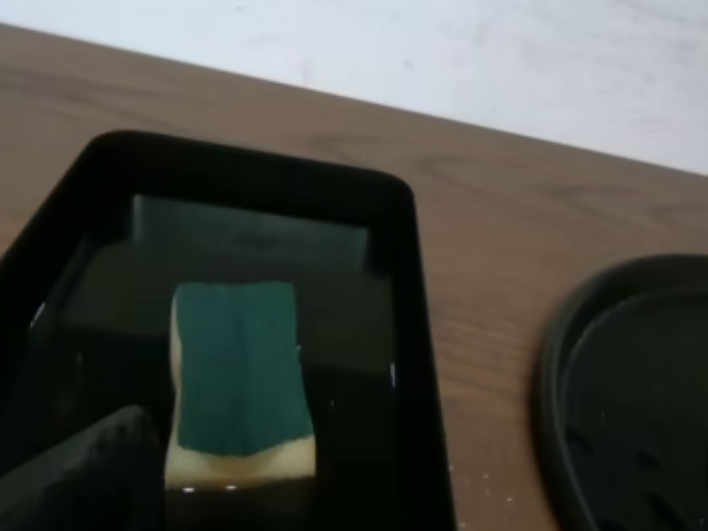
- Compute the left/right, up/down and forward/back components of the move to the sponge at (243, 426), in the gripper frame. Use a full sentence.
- In the tool frame, the offset from the fingertips to the sponge at (243, 426) is 7.2 cm left, 11.0 cm down and 11.6 cm forward.
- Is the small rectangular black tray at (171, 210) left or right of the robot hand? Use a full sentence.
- Relative to the gripper, the small rectangular black tray at (171, 210) is on the left.
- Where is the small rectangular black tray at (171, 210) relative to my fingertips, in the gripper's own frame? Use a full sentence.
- Measured from the fingertips in gripper coordinates, the small rectangular black tray at (171, 210) lies 16.0 cm left, 10.3 cm down and 28.7 cm forward.
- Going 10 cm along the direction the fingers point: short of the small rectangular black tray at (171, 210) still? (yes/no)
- yes
